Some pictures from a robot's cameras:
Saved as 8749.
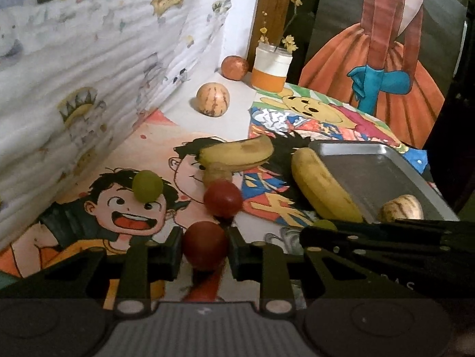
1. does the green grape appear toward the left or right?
Left
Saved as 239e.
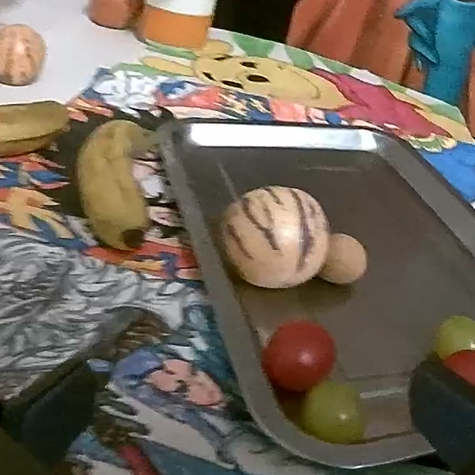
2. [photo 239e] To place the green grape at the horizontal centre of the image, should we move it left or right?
Left
